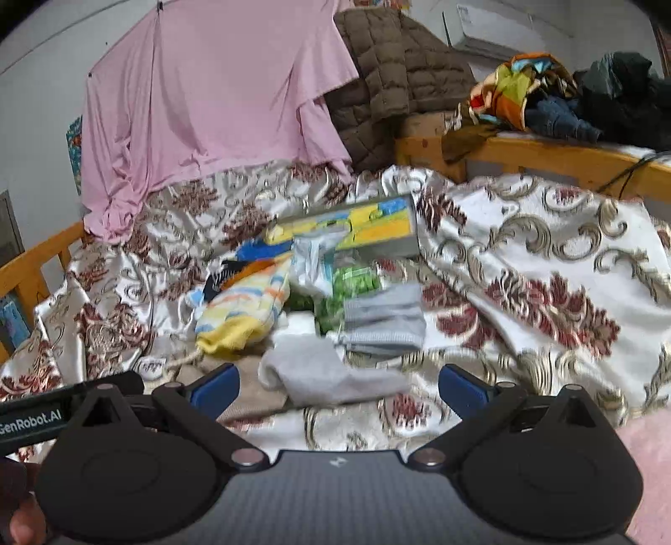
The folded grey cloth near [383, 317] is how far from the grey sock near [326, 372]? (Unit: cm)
10.1 centimetres.
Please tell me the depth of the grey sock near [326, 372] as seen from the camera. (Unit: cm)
24.1 centimetres.
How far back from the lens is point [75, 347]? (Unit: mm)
306 millimetres.
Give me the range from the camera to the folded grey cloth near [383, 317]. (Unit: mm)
317 millimetres.
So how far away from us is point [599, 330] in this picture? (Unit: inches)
9.6 inches.
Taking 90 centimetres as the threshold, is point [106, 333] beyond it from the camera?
No.
